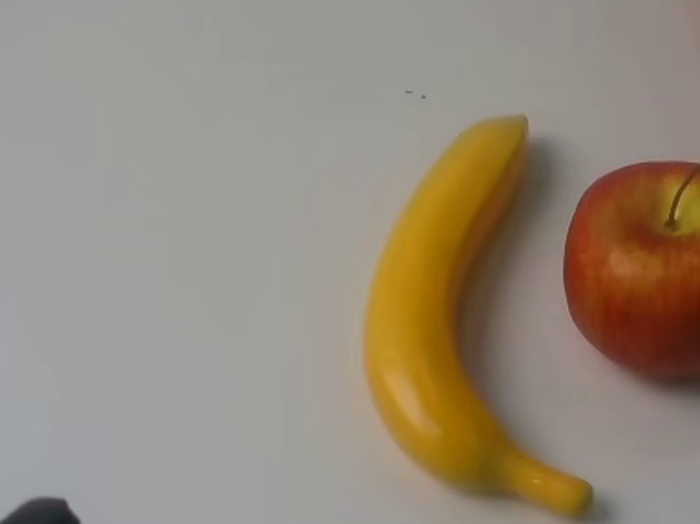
> At what distance from the camera does the banana at (439, 318) appear?
A: 42.7 cm
B: 117.6 cm
C: 70.8 cm
D: 195.3 cm
A: 42.7 cm
> Point (61, 19) to the banana at (439, 318), how far?
A: 17.8 cm
B: 28.3 cm
C: 11.1 cm
B: 28.3 cm
> If I'm looking through this camera, how far away is point (304, 413)?
A: 91.6 cm
B: 20.8 cm
C: 43.6 cm
C: 43.6 cm
> Could you estimate how far point (642, 325) is from the camera?
A: 39.4 cm
B: 81.9 cm
A: 39.4 cm
> Would point (498, 393) be farther from the viewpoint than point (273, 44)?
A: No
B: Yes
A: No
> How far is point (106, 212) from me, looking through this camera?
A: 24.2 cm
B: 50.3 cm
C: 72.5 cm
D: 34.8 cm
B: 50.3 cm
> Measure point (574, 382) to point (106, 212), straight line.
A: 22.0 cm
B: 33.7 cm
A: 22.0 cm
> How far away from the viewer does point (61, 19) sit?
A: 6.2 cm
B: 13.0 cm
C: 58.4 cm
D: 27.6 cm
C: 58.4 cm
